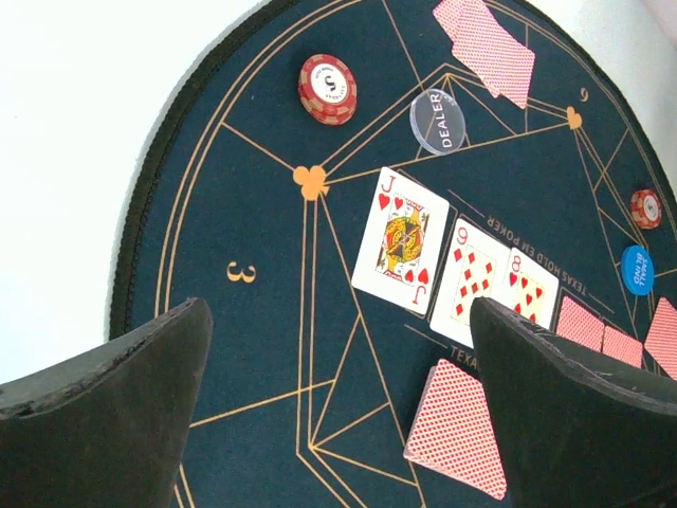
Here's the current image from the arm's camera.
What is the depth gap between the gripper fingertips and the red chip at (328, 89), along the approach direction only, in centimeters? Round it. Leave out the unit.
18
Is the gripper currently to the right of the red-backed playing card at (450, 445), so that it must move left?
nope
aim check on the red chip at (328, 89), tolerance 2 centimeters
nope
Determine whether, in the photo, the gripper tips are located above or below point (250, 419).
above
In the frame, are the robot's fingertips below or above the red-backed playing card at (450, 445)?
above
